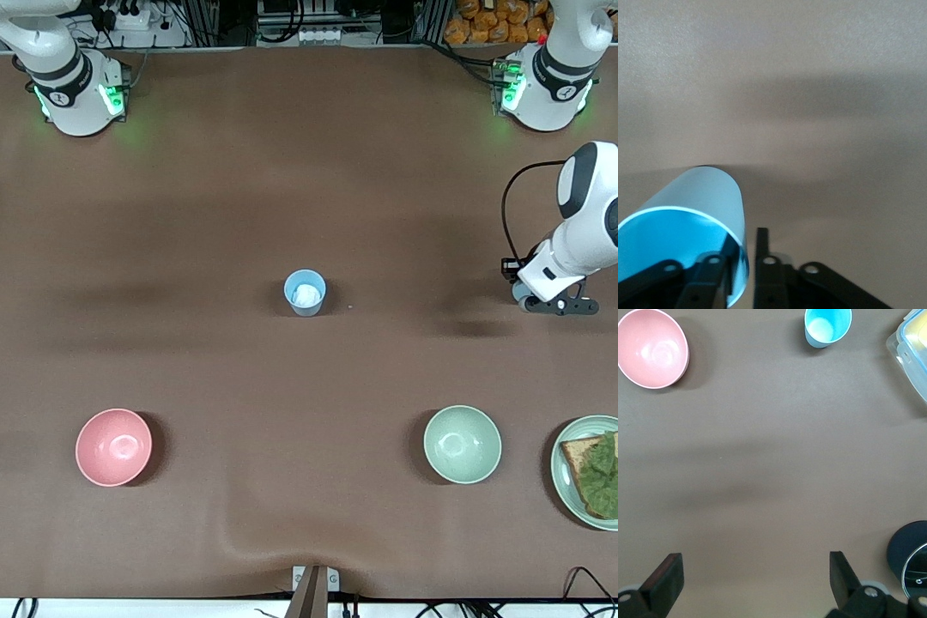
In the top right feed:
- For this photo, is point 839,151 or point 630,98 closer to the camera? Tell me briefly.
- Closer: point 630,98
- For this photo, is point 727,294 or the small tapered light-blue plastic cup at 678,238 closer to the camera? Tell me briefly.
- Closer: point 727,294
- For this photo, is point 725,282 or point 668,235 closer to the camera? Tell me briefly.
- Closer: point 725,282
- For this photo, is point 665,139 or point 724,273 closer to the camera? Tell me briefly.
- Closer: point 724,273
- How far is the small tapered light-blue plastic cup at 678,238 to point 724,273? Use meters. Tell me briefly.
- Close to 0.084 m.
